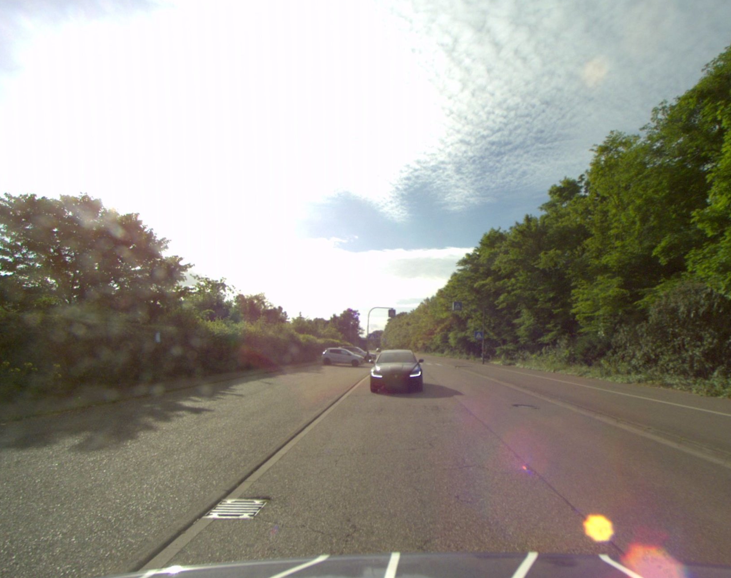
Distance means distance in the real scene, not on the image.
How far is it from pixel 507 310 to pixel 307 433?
105 feet

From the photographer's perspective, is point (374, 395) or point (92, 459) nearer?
point (92, 459)

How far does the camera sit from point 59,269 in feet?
70.6

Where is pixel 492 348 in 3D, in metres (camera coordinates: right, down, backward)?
(15.15, 7.06, -46.48)

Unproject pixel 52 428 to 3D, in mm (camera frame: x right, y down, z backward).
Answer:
(-6039, 2748, -8062)

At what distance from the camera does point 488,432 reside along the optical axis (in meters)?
8.18

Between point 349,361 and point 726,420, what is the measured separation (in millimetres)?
28103

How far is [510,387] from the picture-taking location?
714 inches

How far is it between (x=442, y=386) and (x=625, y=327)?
9085mm

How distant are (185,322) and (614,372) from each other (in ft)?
61.7

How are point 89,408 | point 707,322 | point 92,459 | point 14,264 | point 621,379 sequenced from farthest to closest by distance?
point 14,264 > point 621,379 > point 707,322 > point 89,408 > point 92,459

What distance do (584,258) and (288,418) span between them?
82.8ft

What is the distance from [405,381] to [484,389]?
491cm

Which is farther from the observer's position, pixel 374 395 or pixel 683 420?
pixel 374 395

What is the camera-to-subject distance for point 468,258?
40472 millimetres

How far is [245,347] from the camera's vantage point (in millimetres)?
23144

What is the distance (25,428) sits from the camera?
804 cm

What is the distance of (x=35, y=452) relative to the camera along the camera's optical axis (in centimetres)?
641

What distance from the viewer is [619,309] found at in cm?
1856

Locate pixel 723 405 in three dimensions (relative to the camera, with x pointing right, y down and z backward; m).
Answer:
(10.26, 3.29, -10.47)

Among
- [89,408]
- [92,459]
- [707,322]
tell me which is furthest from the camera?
[707,322]

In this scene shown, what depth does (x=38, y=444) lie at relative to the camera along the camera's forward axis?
680 centimetres
